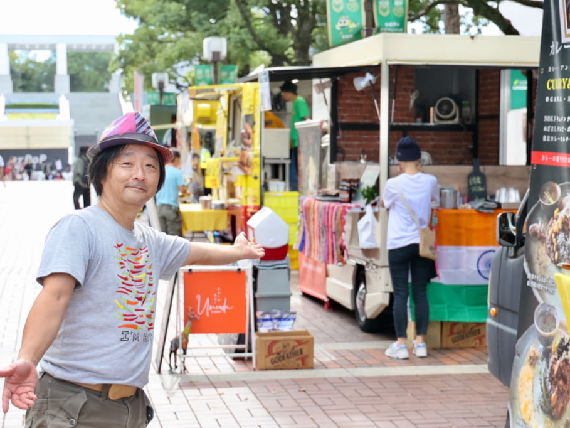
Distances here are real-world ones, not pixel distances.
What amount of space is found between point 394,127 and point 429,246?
294cm

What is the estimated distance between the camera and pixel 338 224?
9.34m

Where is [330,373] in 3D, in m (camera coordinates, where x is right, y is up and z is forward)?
(0.37, -1.30, 7.50)

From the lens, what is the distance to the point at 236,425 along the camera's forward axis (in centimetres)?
604

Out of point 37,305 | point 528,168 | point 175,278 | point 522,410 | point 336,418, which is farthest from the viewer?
point 528,168

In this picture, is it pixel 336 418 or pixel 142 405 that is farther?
pixel 336 418

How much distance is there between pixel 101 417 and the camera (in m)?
3.01

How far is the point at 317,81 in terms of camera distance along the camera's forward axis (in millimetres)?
10769

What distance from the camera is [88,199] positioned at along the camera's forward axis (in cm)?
2044

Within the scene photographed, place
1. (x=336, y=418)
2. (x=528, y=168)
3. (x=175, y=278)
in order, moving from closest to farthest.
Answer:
1. (x=336, y=418)
2. (x=175, y=278)
3. (x=528, y=168)

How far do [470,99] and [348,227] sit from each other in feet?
8.99

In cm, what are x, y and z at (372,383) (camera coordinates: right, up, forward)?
(68, -132, 718)

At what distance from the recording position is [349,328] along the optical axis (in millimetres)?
9450

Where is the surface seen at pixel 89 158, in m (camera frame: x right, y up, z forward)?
(-0.68, 0.19, 3.20)

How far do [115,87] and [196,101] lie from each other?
6126 centimetres

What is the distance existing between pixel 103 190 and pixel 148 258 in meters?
0.28

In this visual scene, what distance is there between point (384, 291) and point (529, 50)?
269cm

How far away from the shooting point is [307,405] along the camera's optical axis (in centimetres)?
654

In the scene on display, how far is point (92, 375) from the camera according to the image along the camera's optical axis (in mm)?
2976

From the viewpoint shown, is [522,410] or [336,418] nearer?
[522,410]

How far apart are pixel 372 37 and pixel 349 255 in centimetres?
225

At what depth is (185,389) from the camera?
6940 millimetres

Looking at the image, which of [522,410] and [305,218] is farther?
[305,218]
